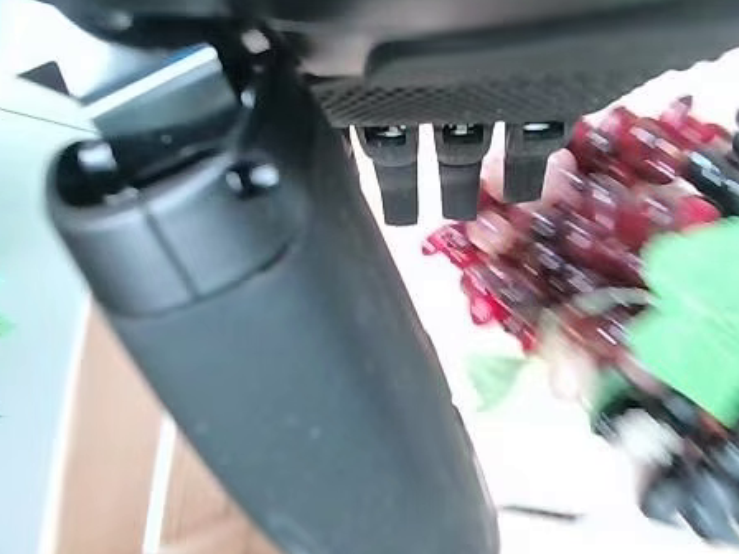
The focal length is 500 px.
<question>Give me the depth of the surface at x=395, y=103.</question>
<answer>Close to 3.0 in.</answer>
<question>Give me the depth of the surface at x=180, y=338.</question>
<answer>Close to 2.3 in.</answer>
<question>Give me the depth of the surface at x=477, y=294.</question>
<answer>Close to 10.0 in.</answer>
<question>Give me the depth of the surface at x=375, y=159.</question>
<answer>Close to 5.3 in.</answer>
<question>Give me the depth of the surface at x=475, y=112.</question>
<answer>Close to 3.1 in.</answer>
<question>Give me the depth of the surface at x=254, y=541.</question>
<answer>Close to 12.4 in.</answer>
